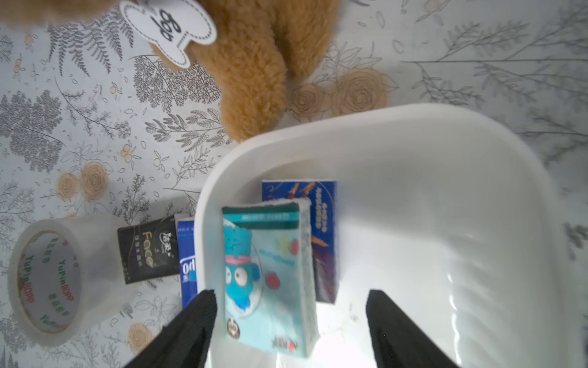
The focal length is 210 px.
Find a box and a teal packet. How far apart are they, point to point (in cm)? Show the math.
Box: at (319, 190), depth ~ 13.2 cm
Teal packet: at (270, 305), depth ~ 10.7 cm
Gap in the image plane ~ 6.2 cm
Depth gap = 13.2 - 10.7 = 2.5 cm
Straight-line distance = sqrt(gap in the image plane**2 + depth gap**2) = sqrt(6.2**2 + 2.5**2) = 6.7 cm
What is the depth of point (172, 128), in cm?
20.0
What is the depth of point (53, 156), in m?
0.239
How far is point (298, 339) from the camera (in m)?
0.105
